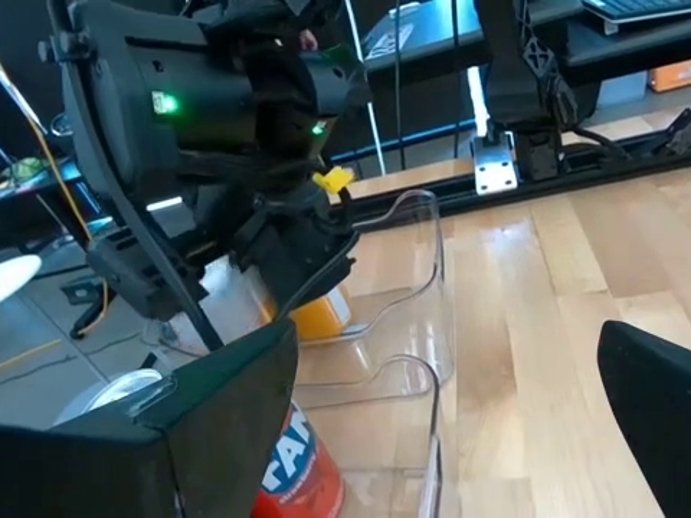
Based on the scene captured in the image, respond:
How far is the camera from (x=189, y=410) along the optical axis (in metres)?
0.068

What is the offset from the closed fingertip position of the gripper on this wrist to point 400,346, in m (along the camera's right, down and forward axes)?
(0.032, 0.062, 0.329)

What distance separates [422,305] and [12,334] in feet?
10.128

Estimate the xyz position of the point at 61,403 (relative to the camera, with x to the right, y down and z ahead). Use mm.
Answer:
(-1196, 614, 2079)

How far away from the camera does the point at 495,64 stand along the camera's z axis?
47.8cm

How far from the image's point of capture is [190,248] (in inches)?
11.55

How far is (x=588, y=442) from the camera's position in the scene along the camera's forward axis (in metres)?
0.296

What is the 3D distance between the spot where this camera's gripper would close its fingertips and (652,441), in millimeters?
47

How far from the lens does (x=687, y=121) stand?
0.483m

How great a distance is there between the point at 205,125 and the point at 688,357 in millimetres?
202

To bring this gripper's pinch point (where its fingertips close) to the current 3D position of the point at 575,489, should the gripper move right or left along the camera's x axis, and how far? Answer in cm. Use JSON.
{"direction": "right", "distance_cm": 12.2}

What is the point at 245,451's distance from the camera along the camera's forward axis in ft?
0.276

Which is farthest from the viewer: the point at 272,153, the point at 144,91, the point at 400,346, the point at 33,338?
the point at 33,338

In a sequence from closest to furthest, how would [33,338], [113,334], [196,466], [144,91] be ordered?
1. [196,466]
2. [144,91]
3. [113,334]
4. [33,338]

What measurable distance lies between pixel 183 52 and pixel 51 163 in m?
2.204

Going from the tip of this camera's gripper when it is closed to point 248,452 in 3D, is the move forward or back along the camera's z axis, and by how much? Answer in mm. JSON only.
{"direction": "back", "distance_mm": 23}

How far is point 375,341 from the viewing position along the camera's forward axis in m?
0.455

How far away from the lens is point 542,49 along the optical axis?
47.0 centimetres

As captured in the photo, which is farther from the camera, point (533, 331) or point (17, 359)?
point (17, 359)

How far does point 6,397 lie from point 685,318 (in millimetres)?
2708

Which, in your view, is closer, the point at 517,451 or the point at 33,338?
the point at 517,451

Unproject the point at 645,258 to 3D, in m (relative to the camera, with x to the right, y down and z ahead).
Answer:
(0.284, -0.001, 0.414)

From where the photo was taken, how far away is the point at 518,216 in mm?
544

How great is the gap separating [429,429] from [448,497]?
2.21 inches

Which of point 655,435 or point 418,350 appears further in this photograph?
point 418,350

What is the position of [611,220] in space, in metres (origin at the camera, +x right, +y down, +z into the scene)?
(0.286, -0.041, 0.475)

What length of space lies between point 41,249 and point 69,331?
1.547 metres
